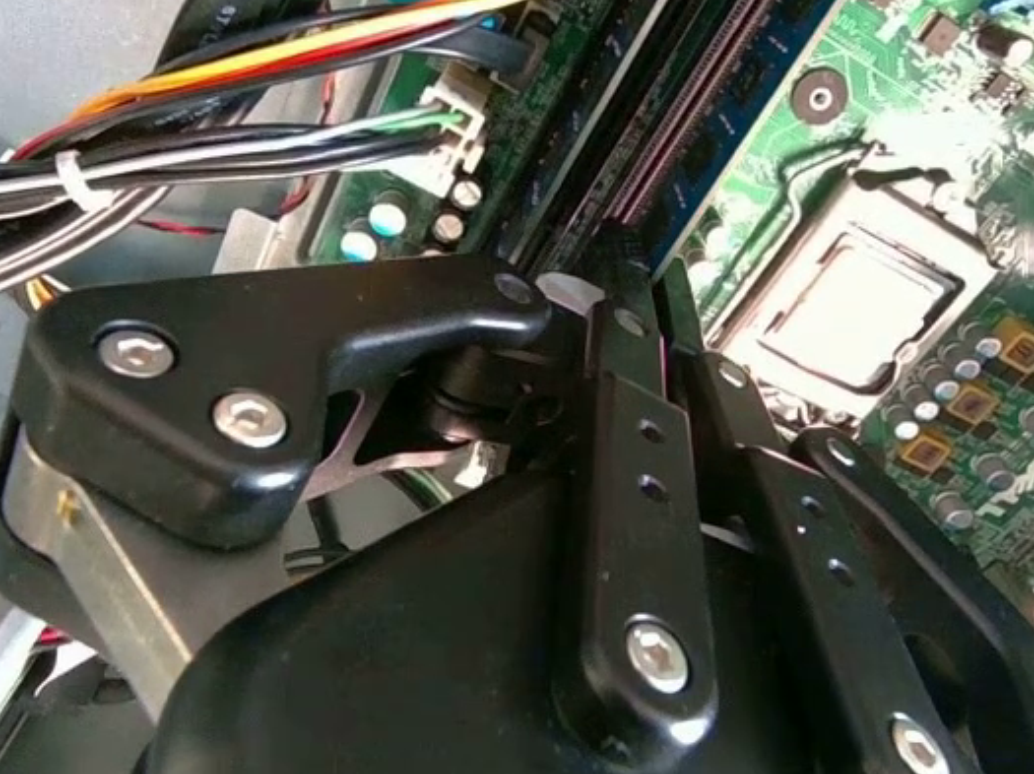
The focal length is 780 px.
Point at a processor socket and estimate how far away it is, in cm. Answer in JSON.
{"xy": [881, 274], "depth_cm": 18.0}
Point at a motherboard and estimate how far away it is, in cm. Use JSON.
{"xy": [849, 87], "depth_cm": 16.1}
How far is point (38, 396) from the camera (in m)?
0.069
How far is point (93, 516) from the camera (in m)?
0.069
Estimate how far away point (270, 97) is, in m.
0.172
